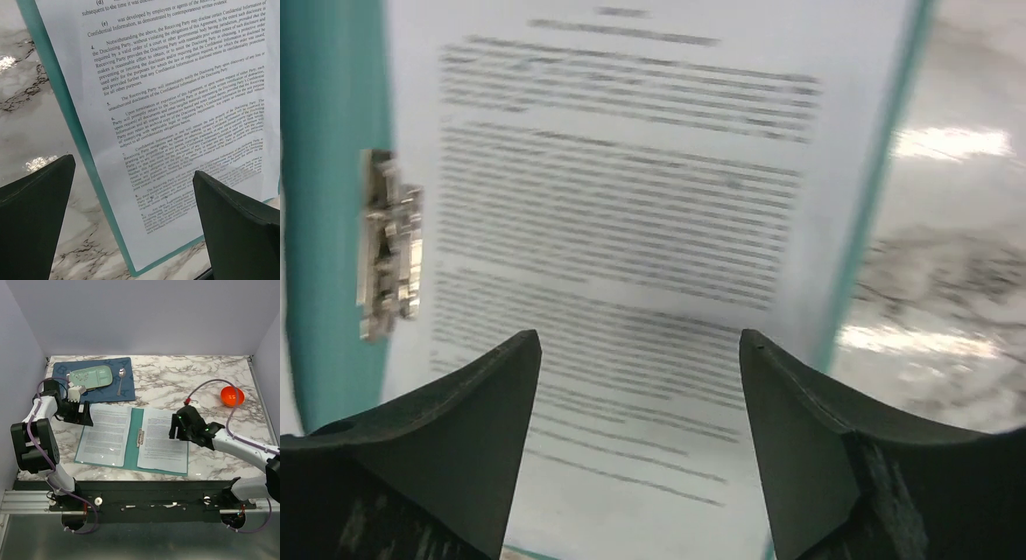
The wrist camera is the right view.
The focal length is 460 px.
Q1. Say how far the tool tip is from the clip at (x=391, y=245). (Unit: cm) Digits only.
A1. 16.0

